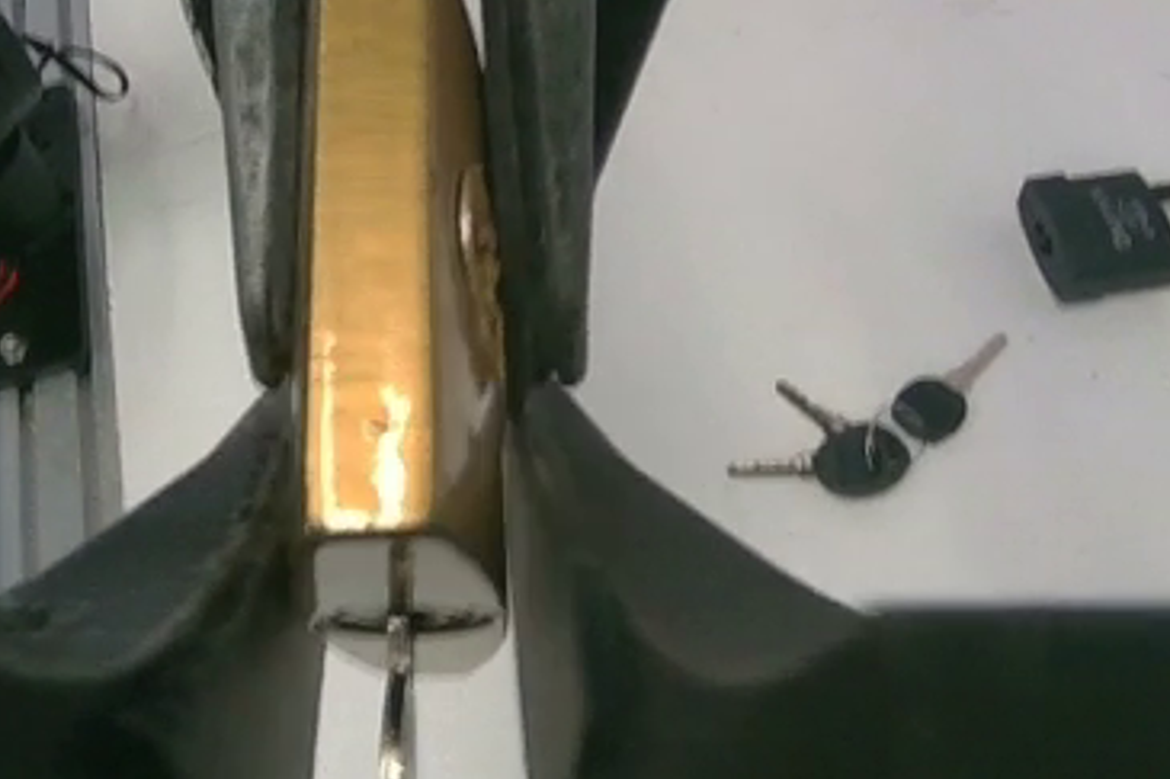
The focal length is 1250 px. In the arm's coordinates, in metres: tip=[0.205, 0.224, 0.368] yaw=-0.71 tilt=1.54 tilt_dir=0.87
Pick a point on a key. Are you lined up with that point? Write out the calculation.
Key: at (931, 405)
Going straight down, the gripper lands at: (422, 384)
Gap right in the image ~ 0.145 m
Gap up in the image ~ 0.178 m
Image right, in the arm's axes = (cos(yaw), sin(yaw)) = (cos(-0.71), sin(-0.71)) = (0.758, -0.652)
Image up, in the arm's axes = (-sin(yaw), cos(yaw)) = (0.652, 0.758)
Move = gap right * image right + gap up * image up = 0.145 * (0.758, -0.652) + 0.178 * (0.652, 0.758) = (0.226, 0.040) m
Target = tip + move = (0.205, 0.224) + (0.226, 0.040) = (0.431, 0.264) m
Distance to move = sqrt(0.226**2 + 0.040**2) = 0.230 m
Lined up (within 0.02 m)? 0.230 >= 0.02, so no
